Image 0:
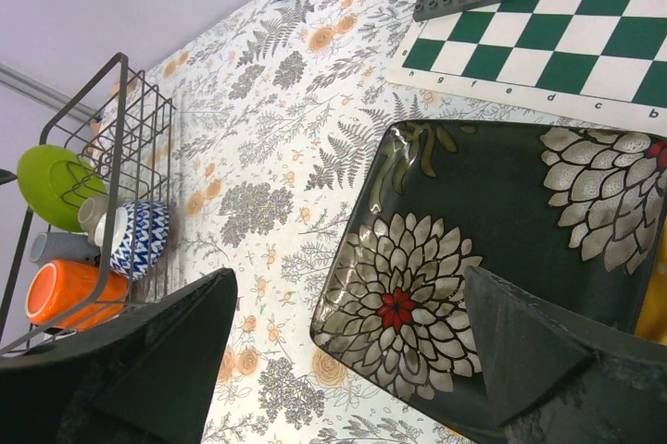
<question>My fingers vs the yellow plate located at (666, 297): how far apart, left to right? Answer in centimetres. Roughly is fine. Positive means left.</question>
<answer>-16</answer>
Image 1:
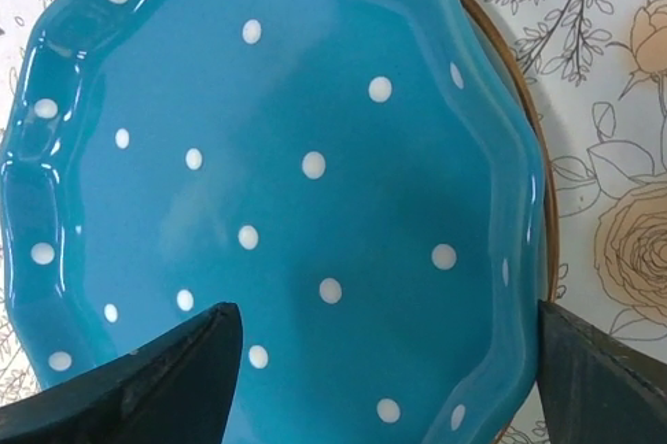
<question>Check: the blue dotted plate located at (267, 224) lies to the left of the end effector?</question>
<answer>Yes</answer>
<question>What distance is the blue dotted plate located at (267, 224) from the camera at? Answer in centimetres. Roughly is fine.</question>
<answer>18</answer>
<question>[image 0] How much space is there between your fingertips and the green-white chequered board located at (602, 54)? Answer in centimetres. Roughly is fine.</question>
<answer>31</answer>
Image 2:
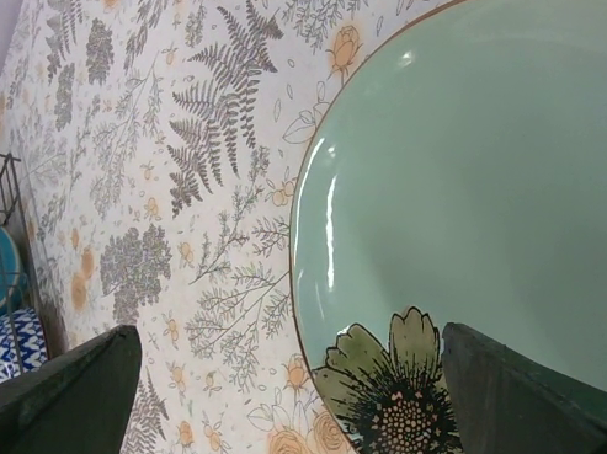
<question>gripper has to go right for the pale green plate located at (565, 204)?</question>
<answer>Yes</answer>
